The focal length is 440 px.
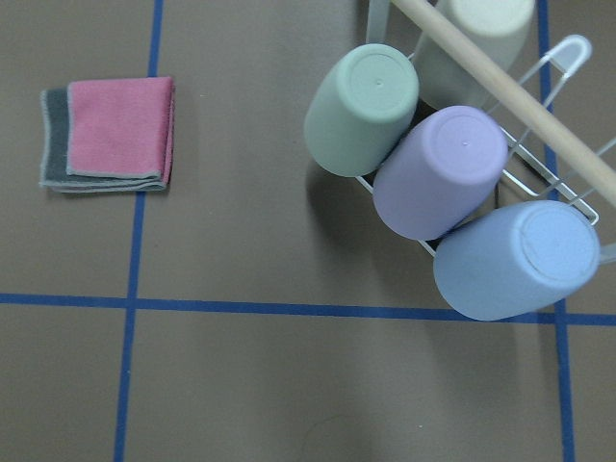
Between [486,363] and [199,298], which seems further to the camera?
[199,298]

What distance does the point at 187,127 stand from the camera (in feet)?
1.497

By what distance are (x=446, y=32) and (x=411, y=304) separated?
0.237 meters

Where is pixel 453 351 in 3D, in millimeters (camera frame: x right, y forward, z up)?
(131, 400, -110)

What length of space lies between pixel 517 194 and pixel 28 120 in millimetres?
506

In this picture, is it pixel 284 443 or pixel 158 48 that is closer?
pixel 284 443

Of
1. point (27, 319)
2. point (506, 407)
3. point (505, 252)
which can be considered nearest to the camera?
point (505, 252)

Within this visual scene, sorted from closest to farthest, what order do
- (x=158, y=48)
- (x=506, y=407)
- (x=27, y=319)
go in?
(x=506, y=407) → (x=27, y=319) → (x=158, y=48)

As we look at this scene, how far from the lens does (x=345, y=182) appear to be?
17.04 inches

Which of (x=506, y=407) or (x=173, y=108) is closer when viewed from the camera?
(x=506, y=407)

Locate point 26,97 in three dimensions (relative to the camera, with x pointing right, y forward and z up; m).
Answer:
(-0.304, 0.478, 0.142)

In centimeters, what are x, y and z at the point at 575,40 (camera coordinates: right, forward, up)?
(16.4, 27.1, 11.6)

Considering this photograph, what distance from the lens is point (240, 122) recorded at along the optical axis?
45.2 cm

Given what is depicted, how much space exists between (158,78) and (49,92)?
4.67 inches

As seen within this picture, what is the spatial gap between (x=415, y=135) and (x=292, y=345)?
23.0 cm

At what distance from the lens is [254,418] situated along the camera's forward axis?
1.336ft

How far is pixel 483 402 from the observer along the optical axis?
1.283 ft

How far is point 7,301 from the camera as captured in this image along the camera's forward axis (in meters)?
0.446

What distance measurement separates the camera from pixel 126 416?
1.372ft

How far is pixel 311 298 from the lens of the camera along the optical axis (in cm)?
41.9

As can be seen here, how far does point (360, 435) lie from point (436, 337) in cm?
11.1

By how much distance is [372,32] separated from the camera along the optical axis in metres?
0.326

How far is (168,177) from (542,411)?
0.409 m
